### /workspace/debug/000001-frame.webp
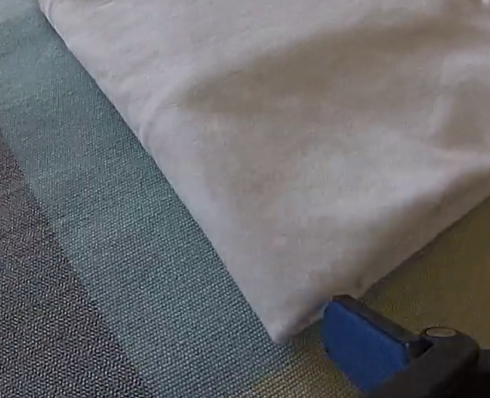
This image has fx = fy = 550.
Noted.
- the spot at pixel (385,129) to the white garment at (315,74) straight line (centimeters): 3.6
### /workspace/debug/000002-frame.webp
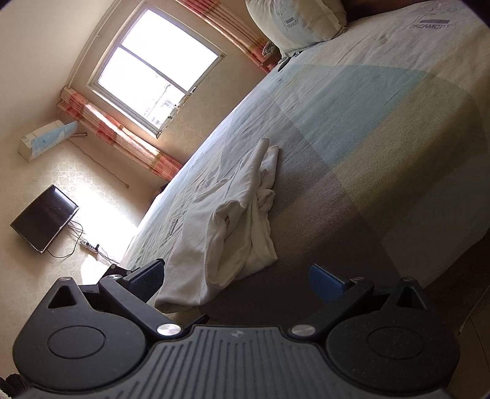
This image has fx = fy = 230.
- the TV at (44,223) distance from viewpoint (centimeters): 152.7
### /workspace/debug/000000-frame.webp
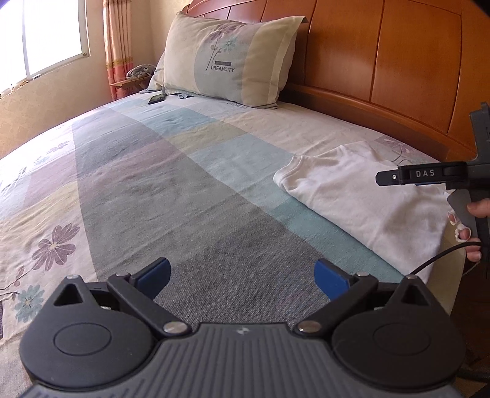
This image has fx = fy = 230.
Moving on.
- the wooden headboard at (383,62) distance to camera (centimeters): 46.5
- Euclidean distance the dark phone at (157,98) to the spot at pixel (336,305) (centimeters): 113.5
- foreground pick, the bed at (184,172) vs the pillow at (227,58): bed
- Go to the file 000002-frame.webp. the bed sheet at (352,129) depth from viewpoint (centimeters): 21.4
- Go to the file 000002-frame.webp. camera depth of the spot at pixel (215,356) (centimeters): 4.8
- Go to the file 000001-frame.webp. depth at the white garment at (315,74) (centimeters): 21.3
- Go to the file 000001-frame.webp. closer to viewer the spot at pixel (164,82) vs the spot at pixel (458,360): spot at pixel (458,360)
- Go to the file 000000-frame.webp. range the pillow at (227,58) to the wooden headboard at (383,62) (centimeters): 49.7
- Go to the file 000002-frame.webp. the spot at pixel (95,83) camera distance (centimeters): 236.1
